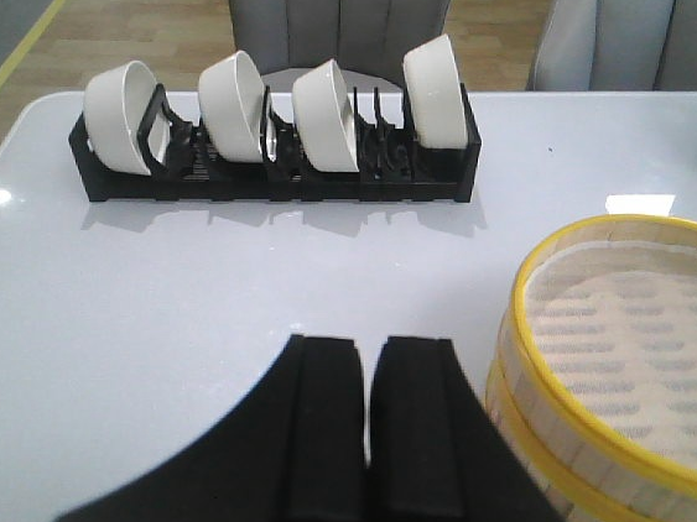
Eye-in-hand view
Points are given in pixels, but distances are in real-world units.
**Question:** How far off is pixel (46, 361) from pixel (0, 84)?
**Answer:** 239.5 cm

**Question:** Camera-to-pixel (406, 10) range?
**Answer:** 126.5 cm

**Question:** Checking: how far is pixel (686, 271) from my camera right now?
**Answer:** 45.0 cm

